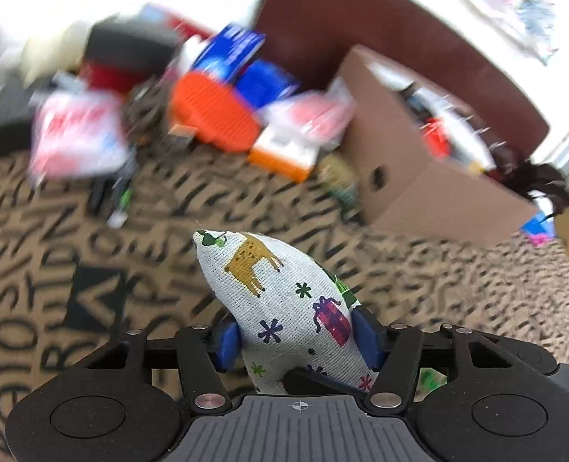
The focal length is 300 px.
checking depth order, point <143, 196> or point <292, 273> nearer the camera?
Point <292, 273>
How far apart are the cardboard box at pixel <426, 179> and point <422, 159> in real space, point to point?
2.2cm
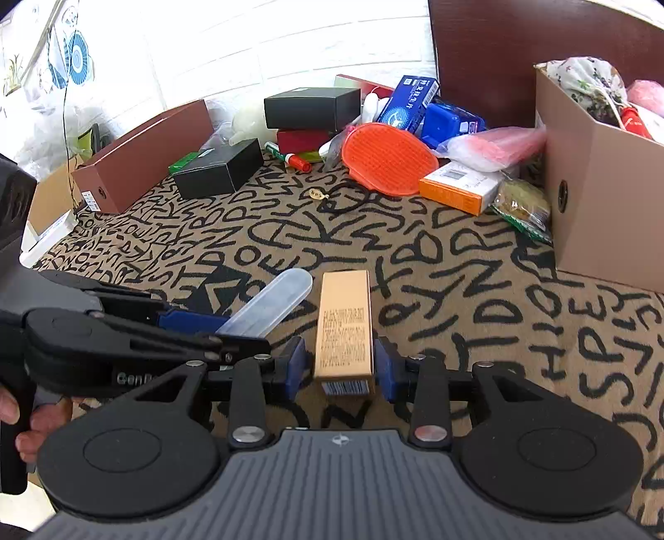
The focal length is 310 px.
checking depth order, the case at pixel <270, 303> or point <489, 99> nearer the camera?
The case at pixel <270, 303>
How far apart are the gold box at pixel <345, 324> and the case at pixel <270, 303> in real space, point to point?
8.8cm
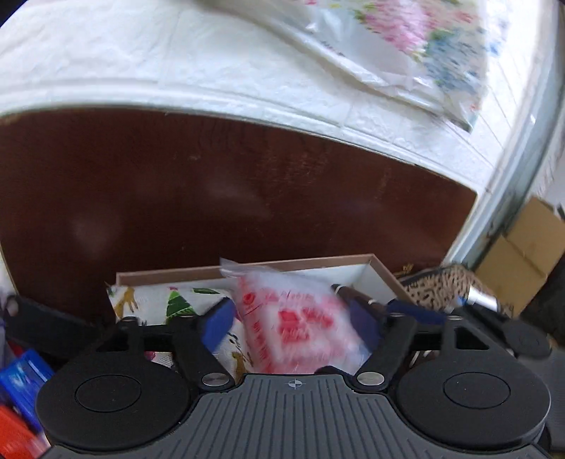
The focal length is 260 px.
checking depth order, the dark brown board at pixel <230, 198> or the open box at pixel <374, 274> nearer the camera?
The dark brown board
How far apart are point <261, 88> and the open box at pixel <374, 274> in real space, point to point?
26.2cm
